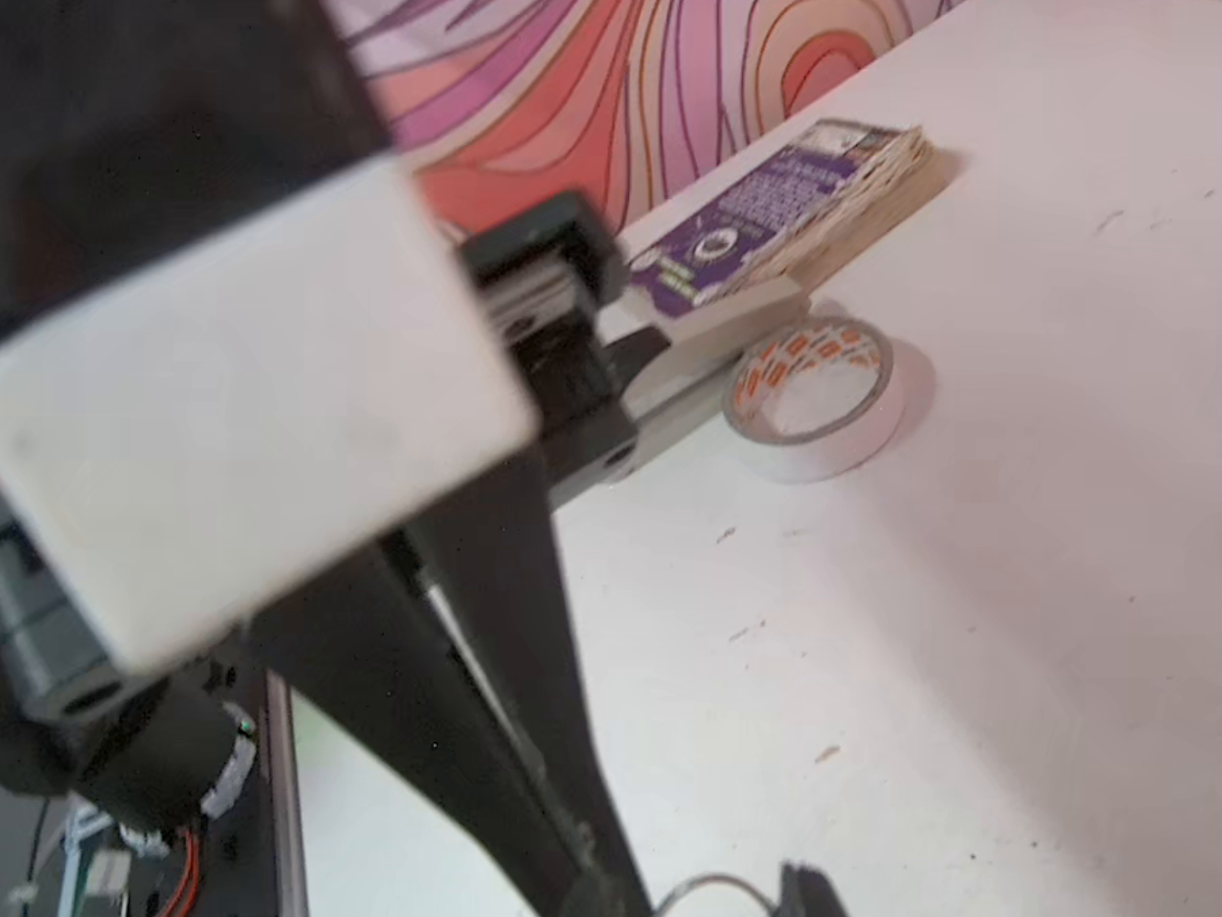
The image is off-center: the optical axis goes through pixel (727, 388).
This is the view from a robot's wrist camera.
Q1. How many mm is the tape roll from the camera along each axis? The axes are x forward, y left, z up; give signed x, y, z.
A1. (464, -65, 0)

